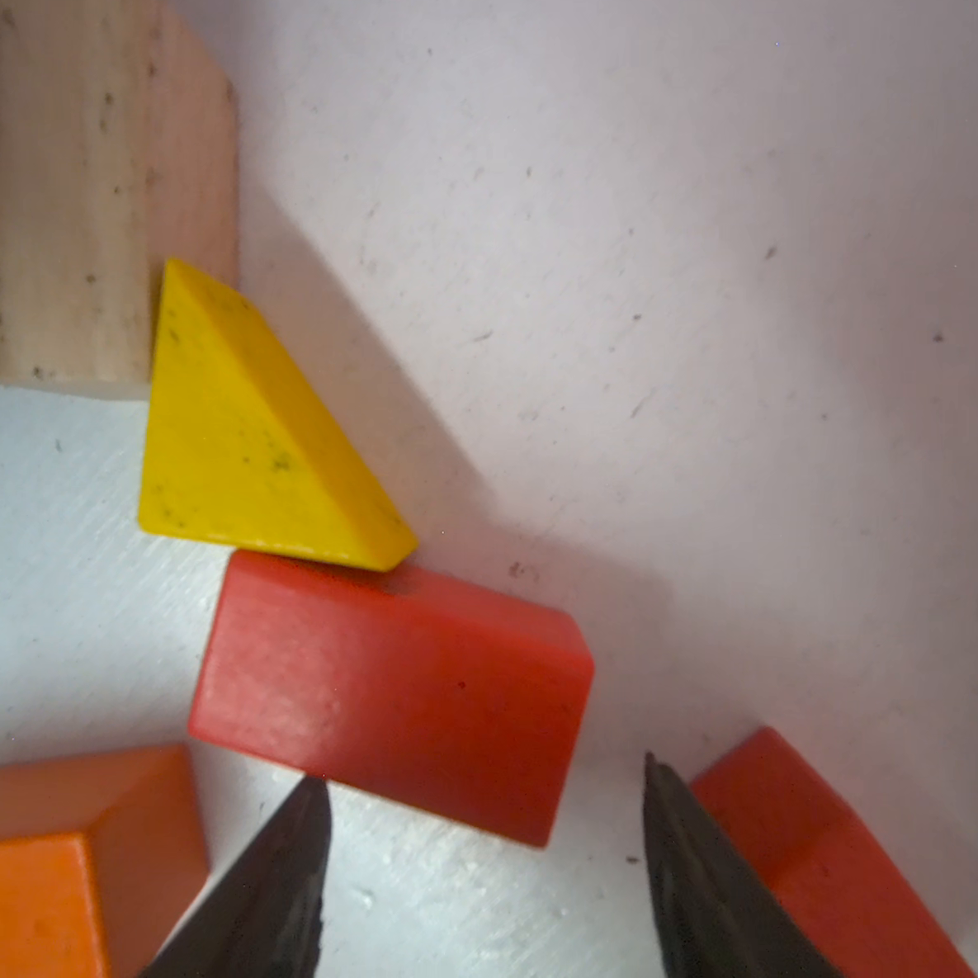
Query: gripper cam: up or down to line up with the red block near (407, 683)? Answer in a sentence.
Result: In image space, the end effector points at the red block near (407, 683) after moving up.
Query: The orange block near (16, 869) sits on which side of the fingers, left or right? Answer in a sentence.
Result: Relative to the gripper, the orange block near (16, 869) is on the left.
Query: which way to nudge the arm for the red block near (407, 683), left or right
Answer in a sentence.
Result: For alignment with the red block near (407, 683), the direction of travel is left.
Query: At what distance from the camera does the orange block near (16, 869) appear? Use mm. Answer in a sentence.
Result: Along the camera's viewing axis, the orange block near (16, 869) is 92 mm out.
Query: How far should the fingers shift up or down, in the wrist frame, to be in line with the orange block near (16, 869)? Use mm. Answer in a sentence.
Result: The gripper's vertical error to the orange block near (16, 869), expressed in its own frame, is 7 mm down.
